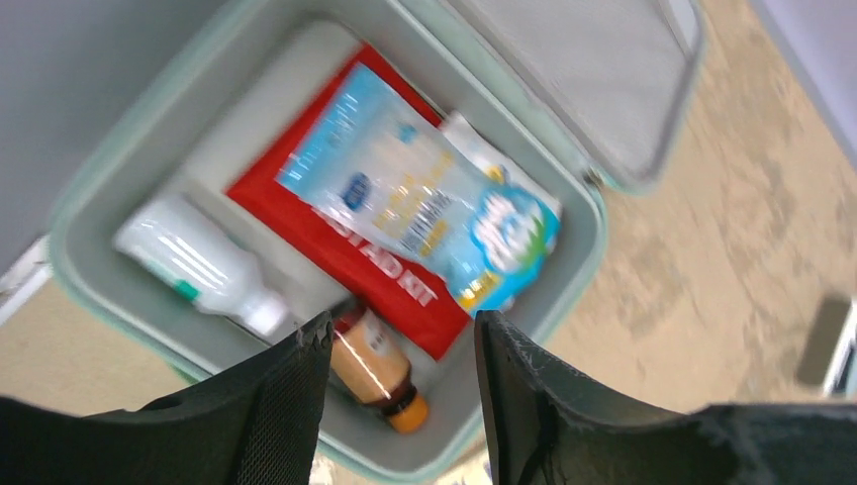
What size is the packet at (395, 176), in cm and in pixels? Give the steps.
Physical span ≈ 17.6 cm
Endpoints: (317, 121), (536, 276)
Span in the image = √((536 − 317)² + (276 − 121)²) = 268 px
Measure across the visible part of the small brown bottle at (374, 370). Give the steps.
Physical span ≈ 4.2 cm
Endpoints: (350, 391), (400, 350)
Span in the image = √((400 − 350)² + (391 − 350)²) = 65 px
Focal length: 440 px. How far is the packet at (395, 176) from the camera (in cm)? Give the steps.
Depth = focal length × physical span ÷ span in the image = 440 × 17.6 ÷ 268 = 28.9 cm
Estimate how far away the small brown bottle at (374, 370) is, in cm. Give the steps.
Depth = focal length × physical span ÷ span in the image = 440 × 4.2 ÷ 65 = 28.4 cm
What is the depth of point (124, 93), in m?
0.271
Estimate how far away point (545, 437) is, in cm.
8.0
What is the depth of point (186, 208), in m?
0.251
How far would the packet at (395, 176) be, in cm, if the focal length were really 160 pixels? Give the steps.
Depth = focal length × physical span ÷ span in the image = 160 × 17.6 ÷ 268 = 10.5 cm
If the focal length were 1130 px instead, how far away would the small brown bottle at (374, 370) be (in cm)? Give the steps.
Depth = focal length × physical span ÷ span in the image = 1130 × 4.2 ÷ 65 = 73.0 cm
